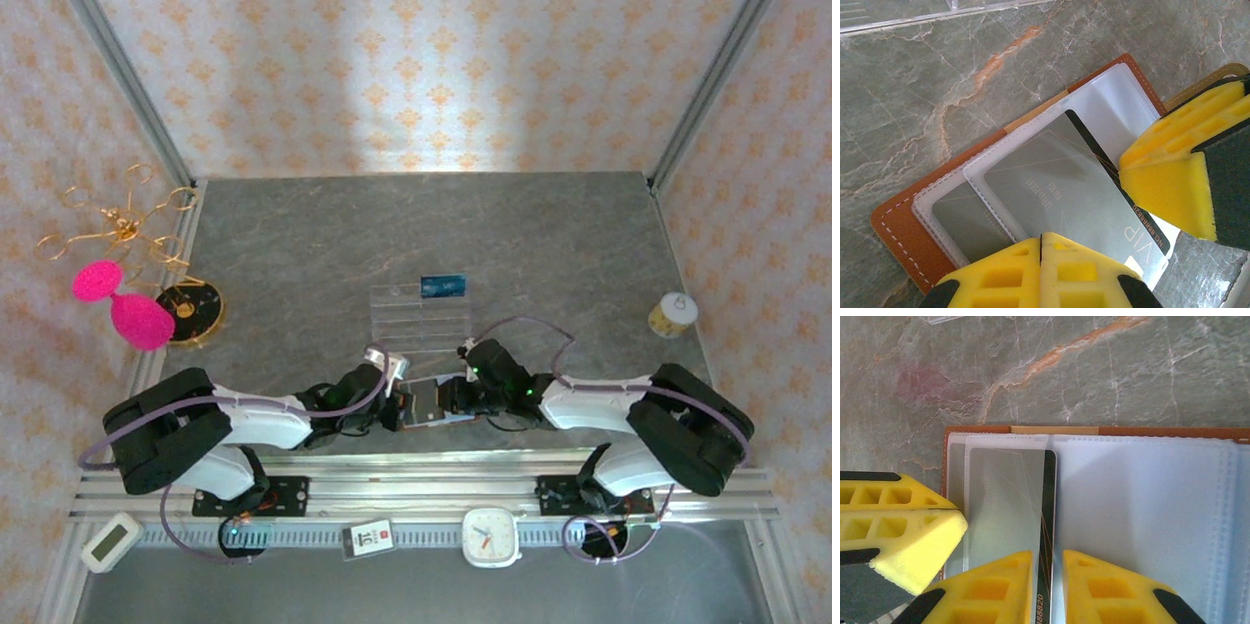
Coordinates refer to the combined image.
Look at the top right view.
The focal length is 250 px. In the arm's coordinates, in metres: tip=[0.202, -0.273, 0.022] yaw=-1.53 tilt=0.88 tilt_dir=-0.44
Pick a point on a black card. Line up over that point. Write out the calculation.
Black card: pixel (1140, 233)
Going straight down, the gripper lands at: (1029, 246)
Offset right in the picture ≈ 0.054 m
Offset up in the picture ≈ 0.005 m
Picture right, in the arm's axes = (cos(yaw), sin(yaw)) = (cos(-1.53), sin(-1.53)) = (0.041, -0.999)
Picture up, in the arm's axes = (-sin(yaw), cos(yaw)) = (0.999, 0.041)
Move = offset right * picture right + offset up * picture up = 0.054 * (0.041, -0.999) + 0.005 * (0.999, 0.041) = (0.007, -0.054) m
Goal = tip + move = (0.202, -0.273) + (0.007, -0.054) = (0.209, -0.327) m
Length of the move = sqrt(0.007^2 + (-0.054)^2) = 0.054 m
Lined up already (within 0.02 m)? 0.054 >= 0.02, so no
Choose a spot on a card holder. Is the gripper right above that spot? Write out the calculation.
Card holder: pixel (896, 221)
Going straight down, the gripper lands at: (1029, 246)
Offset right in the picture ≈ -0.051 m
Offset up in the picture ≈ 0.009 m
Picture right, in the arm's axes = (cos(yaw), sin(yaw)) = (cos(-1.53), sin(-1.53)) = (0.041, -0.999)
Picture up, in the arm's axes = (-sin(yaw), cos(yaw)) = (0.999, 0.041)
Move = offset right * picture right + offset up * picture up = -0.051 * (0.041, -0.999) + 0.009 * (0.999, 0.041) = (0.007, 0.051) m
Goal = tip + move = (0.202, -0.273) + (0.007, 0.051) = (0.209, -0.222) m
Length of the move = sqrt(0.007^2 + 0.051^2) = 0.051 m
Lined up (within 0.02 m)? 0.051 >= 0.02, so no
